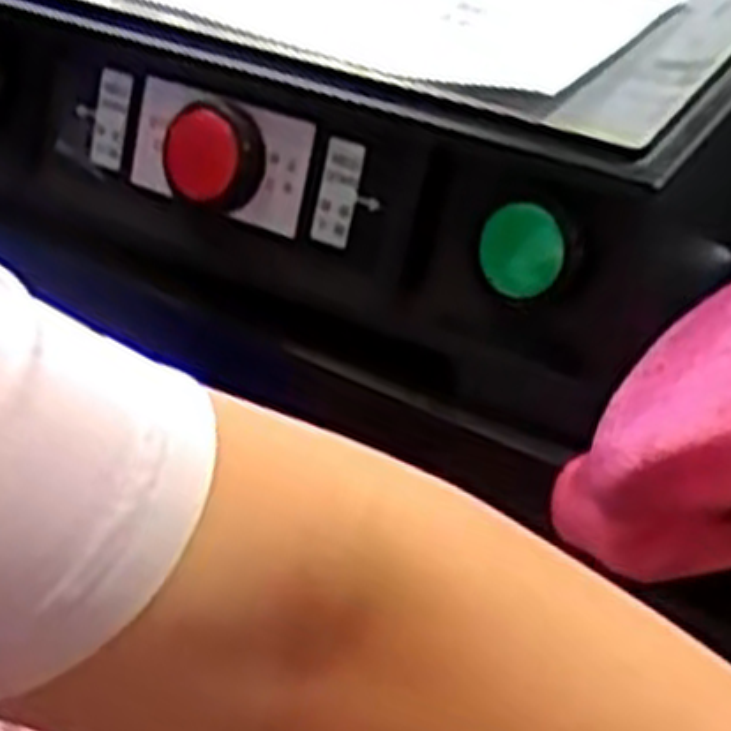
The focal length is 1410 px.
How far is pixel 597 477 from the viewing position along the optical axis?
464mm

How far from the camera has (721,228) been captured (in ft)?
1.85

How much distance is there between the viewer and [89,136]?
63.8cm

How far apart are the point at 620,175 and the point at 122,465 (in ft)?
0.92

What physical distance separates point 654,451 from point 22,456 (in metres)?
0.24

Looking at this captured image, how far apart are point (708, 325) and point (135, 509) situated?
0.900 feet

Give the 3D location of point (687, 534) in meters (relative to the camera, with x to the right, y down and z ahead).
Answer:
(0.108, 0.057, 0.467)

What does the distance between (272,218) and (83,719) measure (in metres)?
0.33

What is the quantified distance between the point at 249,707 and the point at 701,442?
0.19 metres

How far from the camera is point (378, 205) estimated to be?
1.839 feet

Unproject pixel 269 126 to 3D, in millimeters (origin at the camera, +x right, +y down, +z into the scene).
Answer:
(-39, -95, 582)

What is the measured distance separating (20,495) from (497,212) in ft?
1.01

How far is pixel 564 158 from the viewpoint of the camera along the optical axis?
0.51 m

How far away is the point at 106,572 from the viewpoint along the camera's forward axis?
0.26m

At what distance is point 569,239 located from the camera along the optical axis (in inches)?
20.63

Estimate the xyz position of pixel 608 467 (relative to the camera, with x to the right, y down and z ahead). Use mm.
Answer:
(80, 34, 458)

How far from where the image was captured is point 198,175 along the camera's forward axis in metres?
0.60

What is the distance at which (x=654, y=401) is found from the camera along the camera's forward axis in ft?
1.51
